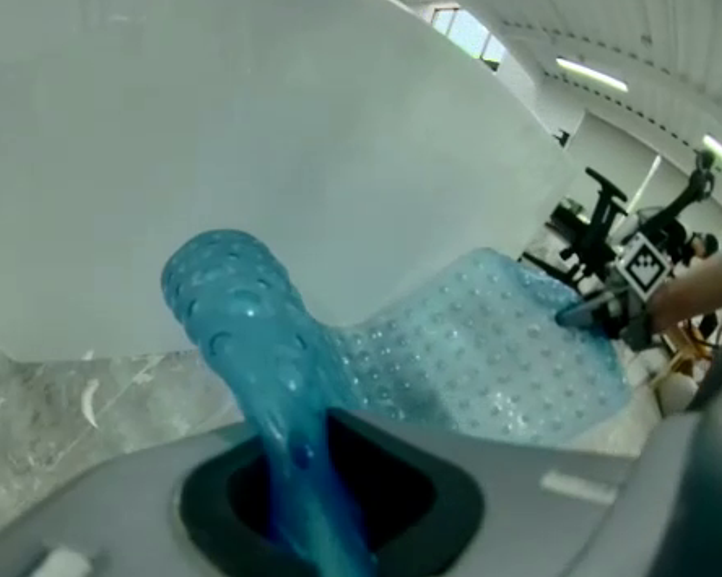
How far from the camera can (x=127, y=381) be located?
0.302 meters

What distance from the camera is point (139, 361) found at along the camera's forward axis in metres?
0.327

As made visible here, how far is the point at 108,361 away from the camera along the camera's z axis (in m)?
0.294

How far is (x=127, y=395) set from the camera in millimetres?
292

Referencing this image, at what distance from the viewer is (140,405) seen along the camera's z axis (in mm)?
298
